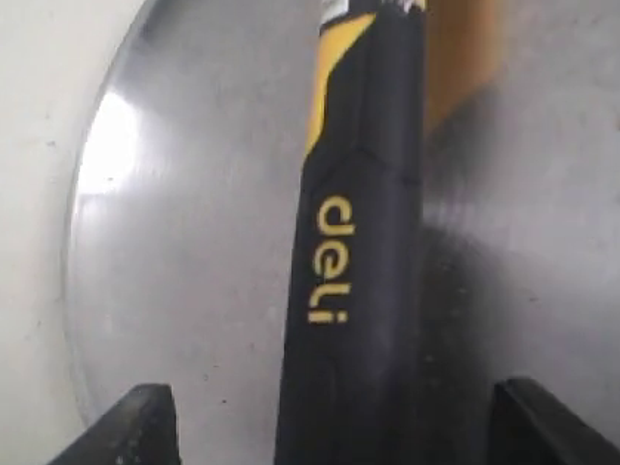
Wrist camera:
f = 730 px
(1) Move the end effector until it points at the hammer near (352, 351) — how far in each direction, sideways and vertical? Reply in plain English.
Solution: Shift 0.3 cm to the right and 1.8 cm up.
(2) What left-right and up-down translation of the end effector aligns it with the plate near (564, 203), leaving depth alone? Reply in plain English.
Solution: Jog 5.5 cm to the right and 2.0 cm up.
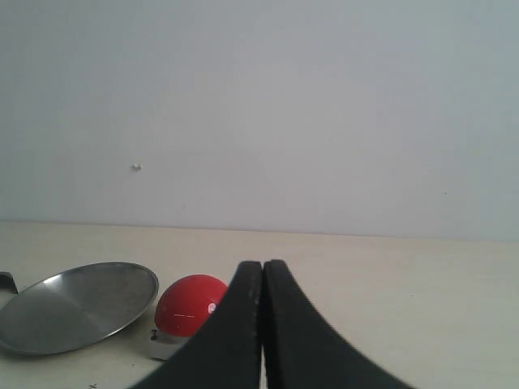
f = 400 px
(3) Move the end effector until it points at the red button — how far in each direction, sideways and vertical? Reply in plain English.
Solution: Shift 7.5 cm to the left and 21.1 cm down.
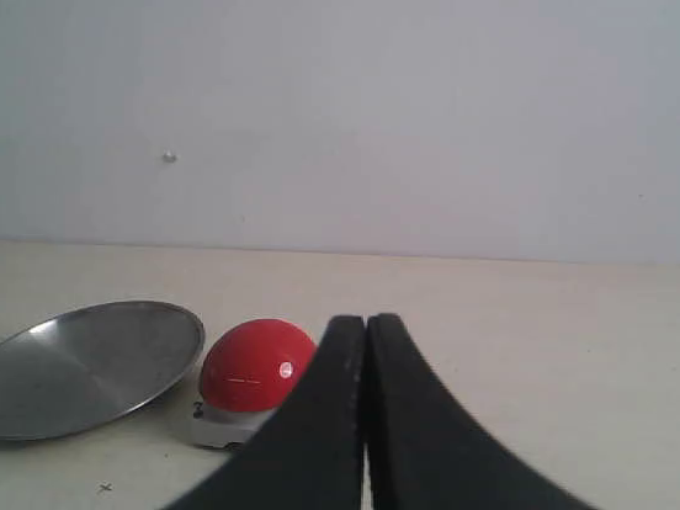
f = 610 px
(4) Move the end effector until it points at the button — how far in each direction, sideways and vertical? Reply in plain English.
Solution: Shift 7.2 cm to the left and 19.9 cm down.
